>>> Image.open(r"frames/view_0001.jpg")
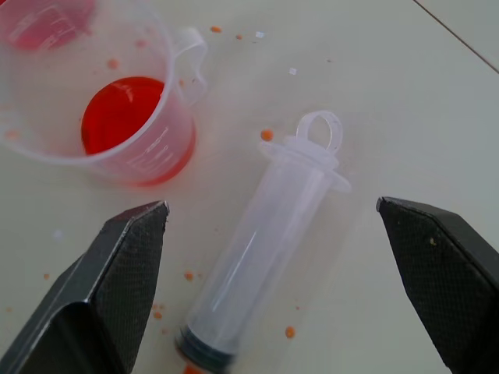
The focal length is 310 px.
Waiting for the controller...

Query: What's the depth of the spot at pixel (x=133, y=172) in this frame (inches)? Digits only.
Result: 7.0
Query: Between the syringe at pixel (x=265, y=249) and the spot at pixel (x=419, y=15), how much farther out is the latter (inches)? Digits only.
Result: 1.6
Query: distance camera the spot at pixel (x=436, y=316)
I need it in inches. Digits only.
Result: 2.8
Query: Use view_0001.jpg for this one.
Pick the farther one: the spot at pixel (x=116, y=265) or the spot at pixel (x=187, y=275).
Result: spot at pixel (x=187, y=275)
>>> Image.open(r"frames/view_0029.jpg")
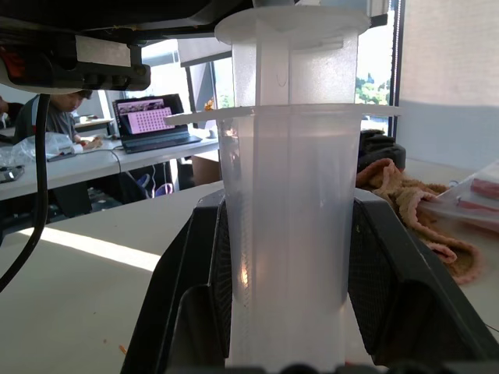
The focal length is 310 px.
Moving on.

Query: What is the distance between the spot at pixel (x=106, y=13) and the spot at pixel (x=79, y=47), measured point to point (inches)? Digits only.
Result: 0.8
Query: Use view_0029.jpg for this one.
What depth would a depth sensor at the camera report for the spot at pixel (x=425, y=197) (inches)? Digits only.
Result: 15.3
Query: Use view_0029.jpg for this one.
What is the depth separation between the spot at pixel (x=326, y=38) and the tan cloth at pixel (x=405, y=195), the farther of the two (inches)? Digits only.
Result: 12.8
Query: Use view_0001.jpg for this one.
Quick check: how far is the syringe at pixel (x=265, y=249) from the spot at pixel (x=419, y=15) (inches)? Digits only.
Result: 8.2
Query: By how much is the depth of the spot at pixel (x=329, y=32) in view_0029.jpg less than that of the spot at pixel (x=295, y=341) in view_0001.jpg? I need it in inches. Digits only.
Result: 4.4
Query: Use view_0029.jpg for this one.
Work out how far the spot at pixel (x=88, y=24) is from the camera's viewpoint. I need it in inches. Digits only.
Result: 3.3
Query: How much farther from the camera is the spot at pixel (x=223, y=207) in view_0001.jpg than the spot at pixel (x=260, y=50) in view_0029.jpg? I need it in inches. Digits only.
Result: 4.8
